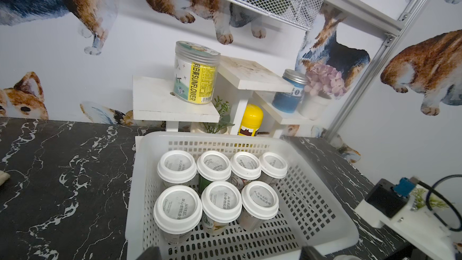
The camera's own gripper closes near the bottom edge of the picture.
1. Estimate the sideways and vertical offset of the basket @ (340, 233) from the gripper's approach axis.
right: 187 mm, down: 163 mm
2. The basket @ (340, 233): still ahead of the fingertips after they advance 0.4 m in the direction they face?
no
